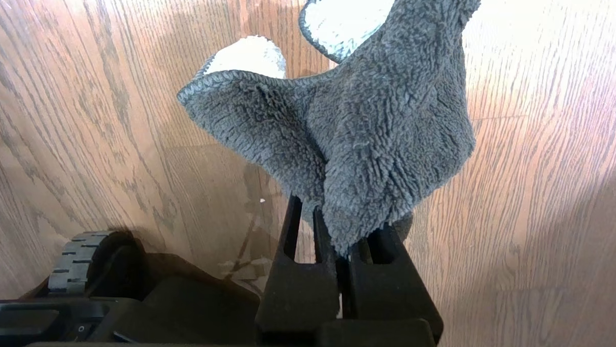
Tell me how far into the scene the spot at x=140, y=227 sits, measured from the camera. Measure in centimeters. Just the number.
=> 52.6
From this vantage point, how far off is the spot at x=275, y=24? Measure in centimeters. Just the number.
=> 40.2
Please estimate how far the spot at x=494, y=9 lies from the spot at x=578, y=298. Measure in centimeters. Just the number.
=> 53.2
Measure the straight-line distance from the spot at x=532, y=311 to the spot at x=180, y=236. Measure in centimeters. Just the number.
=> 64.0
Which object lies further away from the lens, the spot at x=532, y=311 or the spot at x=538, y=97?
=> spot at x=532, y=311
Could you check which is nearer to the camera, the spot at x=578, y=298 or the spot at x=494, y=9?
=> spot at x=494, y=9
